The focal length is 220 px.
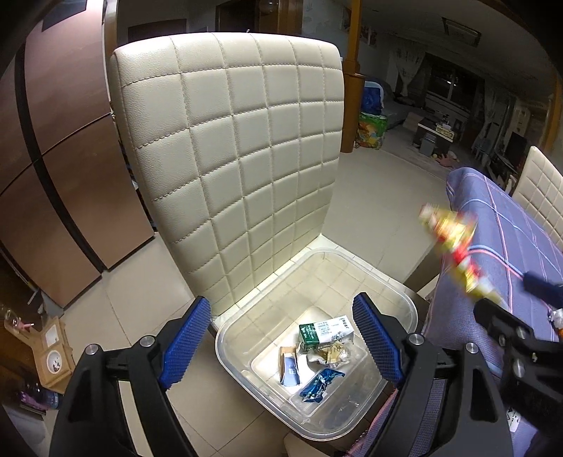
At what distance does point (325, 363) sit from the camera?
0.344 m

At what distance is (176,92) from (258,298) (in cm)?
28.4

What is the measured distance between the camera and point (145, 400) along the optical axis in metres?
0.041

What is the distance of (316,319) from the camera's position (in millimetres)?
444

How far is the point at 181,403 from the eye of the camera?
578mm

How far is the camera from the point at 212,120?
213 mm

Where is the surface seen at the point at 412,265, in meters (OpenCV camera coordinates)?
(0.795, 0.164, 1.129)

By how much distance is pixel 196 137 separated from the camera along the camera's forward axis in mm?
206

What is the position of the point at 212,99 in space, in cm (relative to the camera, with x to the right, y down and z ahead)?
(-7.8, -15.7, 19.8)

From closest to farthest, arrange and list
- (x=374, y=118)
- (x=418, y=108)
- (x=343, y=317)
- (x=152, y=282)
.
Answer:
(x=343, y=317) → (x=152, y=282) → (x=374, y=118) → (x=418, y=108)

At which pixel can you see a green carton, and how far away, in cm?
(313,332), 37.6 cm

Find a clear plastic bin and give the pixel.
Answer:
[394,299]

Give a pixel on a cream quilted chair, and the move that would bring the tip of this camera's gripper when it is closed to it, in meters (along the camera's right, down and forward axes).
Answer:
(229, 141), offset (-0.065, -0.157, 0.114)

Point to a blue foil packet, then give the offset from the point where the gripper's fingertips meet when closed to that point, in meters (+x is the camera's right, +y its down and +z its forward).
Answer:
(318,381), offset (0.066, 0.219, 0.188)

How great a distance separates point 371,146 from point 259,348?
2.531 m

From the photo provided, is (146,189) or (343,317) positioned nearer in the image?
(146,189)

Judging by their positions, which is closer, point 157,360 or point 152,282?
point 157,360

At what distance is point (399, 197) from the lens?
1614 millimetres

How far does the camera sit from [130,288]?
0.934m

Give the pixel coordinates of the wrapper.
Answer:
(454, 246)

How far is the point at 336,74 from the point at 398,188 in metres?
1.707

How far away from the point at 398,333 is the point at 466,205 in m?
0.396
